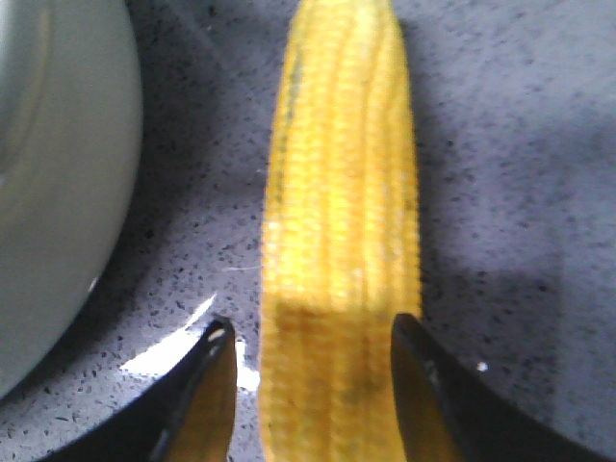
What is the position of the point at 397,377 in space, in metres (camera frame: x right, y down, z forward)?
(0.020, 0.036, 0.107)

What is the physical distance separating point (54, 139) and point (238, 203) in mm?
72

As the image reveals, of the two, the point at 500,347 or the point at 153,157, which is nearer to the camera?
the point at 500,347

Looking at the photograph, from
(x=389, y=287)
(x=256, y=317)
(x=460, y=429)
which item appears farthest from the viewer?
(x=256, y=317)

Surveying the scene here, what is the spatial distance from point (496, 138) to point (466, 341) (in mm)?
75

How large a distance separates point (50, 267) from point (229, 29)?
0.12 meters

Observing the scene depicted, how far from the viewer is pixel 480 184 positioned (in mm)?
174

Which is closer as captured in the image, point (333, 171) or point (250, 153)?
point (333, 171)

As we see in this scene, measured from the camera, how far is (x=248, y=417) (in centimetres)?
17.2

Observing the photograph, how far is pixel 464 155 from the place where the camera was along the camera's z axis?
176mm

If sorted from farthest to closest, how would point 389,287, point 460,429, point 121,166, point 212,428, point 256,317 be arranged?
point 256,317 → point 121,166 → point 389,287 → point 212,428 → point 460,429

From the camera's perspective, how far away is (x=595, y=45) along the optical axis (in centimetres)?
17.5

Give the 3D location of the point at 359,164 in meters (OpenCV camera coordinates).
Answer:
(0.014, -0.016, 0.136)

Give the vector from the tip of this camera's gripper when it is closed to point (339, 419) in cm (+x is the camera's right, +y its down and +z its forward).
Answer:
(0.7, 2.0, 0.8)

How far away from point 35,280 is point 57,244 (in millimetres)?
12

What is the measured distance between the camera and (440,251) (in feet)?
0.57

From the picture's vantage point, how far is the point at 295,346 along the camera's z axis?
129 mm

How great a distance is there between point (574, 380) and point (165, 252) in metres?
0.15

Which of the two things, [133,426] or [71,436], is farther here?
[71,436]

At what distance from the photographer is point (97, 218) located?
15.4 cm

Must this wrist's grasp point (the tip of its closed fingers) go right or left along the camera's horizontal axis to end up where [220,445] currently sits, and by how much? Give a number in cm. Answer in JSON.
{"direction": "left", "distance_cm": 2.0}

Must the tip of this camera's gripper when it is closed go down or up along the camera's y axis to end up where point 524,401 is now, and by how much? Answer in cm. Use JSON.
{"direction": "down", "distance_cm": 3.0}

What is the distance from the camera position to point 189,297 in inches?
7.19

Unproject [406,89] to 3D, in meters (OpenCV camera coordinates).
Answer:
(0.030, -0.042, 0.152)

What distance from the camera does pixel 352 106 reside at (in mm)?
138

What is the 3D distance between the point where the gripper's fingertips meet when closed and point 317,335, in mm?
11
